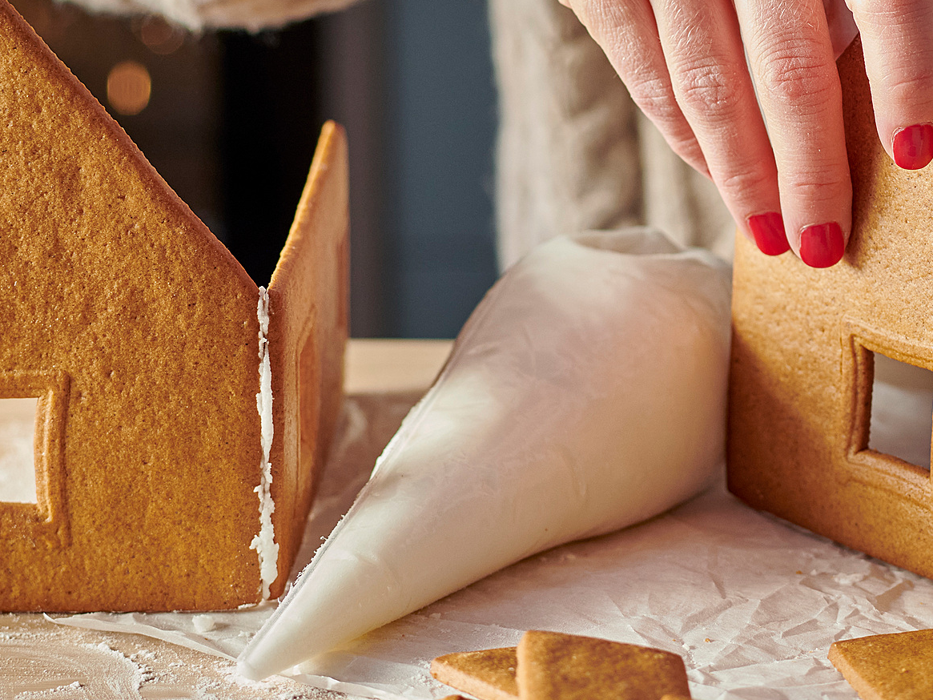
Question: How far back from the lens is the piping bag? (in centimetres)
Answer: about 67.4 centimeters

